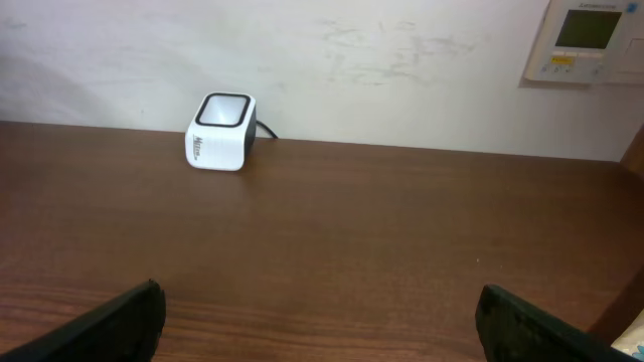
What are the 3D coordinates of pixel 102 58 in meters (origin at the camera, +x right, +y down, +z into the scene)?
(-0.386, -0.216, 0.576)

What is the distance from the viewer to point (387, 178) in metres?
0.516

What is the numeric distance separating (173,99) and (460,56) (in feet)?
1.703

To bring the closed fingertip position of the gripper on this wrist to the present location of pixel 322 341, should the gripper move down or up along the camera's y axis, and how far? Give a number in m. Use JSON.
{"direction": "down", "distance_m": 0.098}

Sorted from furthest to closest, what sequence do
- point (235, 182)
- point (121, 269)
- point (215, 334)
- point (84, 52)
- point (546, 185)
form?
point (84, 52), point (546, 185), point (235, 182), point (121, 269), point (215, 334)

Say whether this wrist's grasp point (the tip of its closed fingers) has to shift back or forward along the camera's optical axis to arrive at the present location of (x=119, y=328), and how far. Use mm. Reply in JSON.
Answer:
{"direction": "back", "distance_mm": 21}

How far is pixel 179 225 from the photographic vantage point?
385 millimetres

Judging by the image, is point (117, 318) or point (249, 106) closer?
point (117, 318)

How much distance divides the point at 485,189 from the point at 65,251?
551 mm

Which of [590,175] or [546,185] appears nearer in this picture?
[546,185]

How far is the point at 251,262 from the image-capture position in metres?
0.338

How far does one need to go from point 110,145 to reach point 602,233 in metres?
0.757

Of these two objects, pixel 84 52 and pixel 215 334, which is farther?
pixel 84 52

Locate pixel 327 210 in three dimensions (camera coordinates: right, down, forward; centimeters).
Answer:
(1.1, 4.0, 42.8)

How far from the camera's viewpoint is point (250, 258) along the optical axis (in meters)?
0.344

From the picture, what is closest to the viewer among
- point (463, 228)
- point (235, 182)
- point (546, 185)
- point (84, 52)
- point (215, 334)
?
point (215, 334)

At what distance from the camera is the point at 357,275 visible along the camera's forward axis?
332mm

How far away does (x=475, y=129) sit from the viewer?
2.025 feet

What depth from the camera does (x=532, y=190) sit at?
510 millimetres

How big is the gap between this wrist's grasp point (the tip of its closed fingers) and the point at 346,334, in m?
0.204

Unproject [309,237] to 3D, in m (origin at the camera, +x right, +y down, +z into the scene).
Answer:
(-0.011, 0.067, 0.379)

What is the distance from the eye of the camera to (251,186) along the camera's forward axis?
0.471 meters

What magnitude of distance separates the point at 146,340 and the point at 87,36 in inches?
25.91

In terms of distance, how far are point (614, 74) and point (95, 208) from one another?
837 millimetres

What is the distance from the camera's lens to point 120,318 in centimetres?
7.4

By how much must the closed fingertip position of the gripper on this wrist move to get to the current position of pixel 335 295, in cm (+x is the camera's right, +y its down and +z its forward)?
(1.6, 7.4, 21.4)

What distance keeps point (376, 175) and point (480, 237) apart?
0.180m
